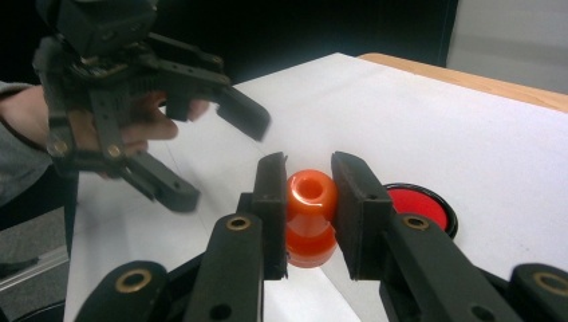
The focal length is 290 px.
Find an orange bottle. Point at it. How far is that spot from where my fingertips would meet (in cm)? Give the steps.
Where the fingertips would meet: pixel (306, 177), depth ≈ 11.2 cm
Orange bottle: pixel (312, 189), depth ≈ 9.2 cm
Ahead = object depth − fingertip depth = 9.2 − 11.2 = -2.0 cm
Right of the fingertips ≈ 0.0 cm
Down from the fingertips ≈ 0.3 cm
Straight-line distance = √(ahead² + right² + down²) = √((-2.0)² + 0.0² + 0.3²) = 2.0 cm
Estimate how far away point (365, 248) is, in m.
0.07
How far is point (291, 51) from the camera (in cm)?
76.9
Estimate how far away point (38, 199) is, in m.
1.05
